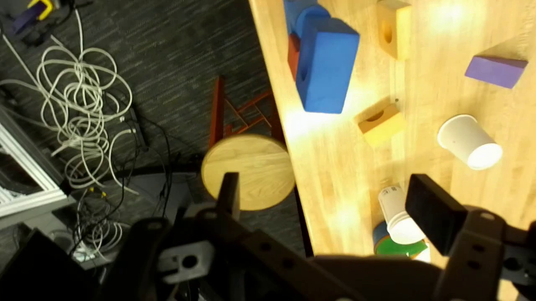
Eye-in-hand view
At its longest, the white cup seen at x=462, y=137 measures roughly 119 mm.
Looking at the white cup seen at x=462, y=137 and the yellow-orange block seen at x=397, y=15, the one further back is the white cup.
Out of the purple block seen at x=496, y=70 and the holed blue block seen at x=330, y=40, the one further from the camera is the purple block.
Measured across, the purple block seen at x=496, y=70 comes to 46 mm.
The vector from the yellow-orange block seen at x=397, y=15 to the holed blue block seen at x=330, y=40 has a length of 233 mm.
